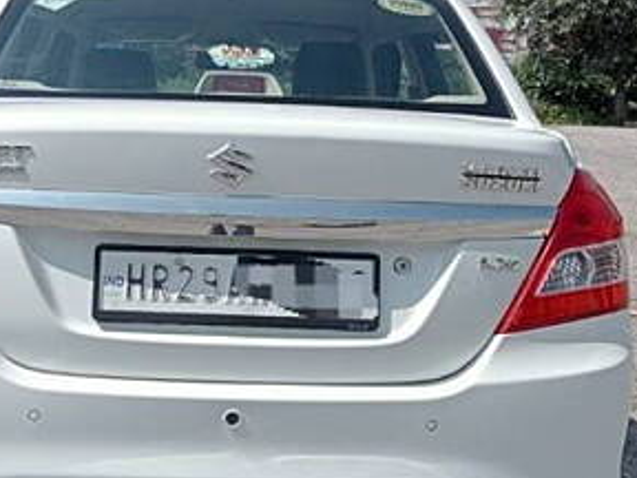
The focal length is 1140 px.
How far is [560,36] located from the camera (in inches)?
1632

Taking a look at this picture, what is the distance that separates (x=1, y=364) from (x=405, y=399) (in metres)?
0.76

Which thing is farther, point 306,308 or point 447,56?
point 447,56

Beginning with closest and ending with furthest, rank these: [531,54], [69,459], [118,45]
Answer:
[69,459] < [118,45] < [531,54]

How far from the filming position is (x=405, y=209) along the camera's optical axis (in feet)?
7.15

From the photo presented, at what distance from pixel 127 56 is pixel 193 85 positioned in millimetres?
178

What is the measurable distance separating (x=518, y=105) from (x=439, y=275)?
0.69 metres

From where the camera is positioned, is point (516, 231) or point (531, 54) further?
point (531, 54)

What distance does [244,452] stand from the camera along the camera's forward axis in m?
2.11

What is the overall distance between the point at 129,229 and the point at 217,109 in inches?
12.4

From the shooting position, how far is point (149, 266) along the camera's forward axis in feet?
7.04

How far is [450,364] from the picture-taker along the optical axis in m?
2.21

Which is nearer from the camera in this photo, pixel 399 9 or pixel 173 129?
pixel 173 129

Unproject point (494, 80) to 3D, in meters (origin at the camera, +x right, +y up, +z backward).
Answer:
(0.43, 0.39, -2.86)

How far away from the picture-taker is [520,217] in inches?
88.8

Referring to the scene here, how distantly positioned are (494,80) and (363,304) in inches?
35.9

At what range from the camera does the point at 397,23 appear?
3.31 m

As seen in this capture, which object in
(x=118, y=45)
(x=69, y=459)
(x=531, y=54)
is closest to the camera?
(x=69, y=459)

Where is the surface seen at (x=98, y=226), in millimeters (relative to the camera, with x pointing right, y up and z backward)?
(-413, 23, -2113)

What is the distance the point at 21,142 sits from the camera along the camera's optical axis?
211 cm

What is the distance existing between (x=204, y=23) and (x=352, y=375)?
1348 millimetres

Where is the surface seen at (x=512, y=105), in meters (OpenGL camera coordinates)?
(0.45, 0.31, -2.72)

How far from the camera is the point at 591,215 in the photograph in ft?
7.79
